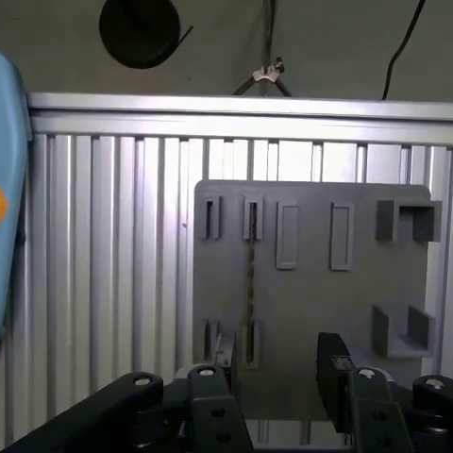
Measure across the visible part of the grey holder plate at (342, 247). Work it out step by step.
Physical span ≈ 21.4 cm
Edge pixels: (313, 418), (318, 183)
Span in the image = sqrt((318 - 313)^2 + (418 - 183)^2) = 235 px
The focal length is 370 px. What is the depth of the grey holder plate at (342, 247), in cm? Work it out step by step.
Depth = focal length * physical span / span in the image = 370 * 21.4 / 235 = 33.7 cm
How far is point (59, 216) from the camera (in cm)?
33.4
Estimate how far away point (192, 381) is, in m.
0.106
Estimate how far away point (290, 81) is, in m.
1.095
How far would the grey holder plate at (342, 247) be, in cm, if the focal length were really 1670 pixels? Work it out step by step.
Depth = focal length * physical span / span in the image = 1670 * 21.4 / 235 = 152.1 cm
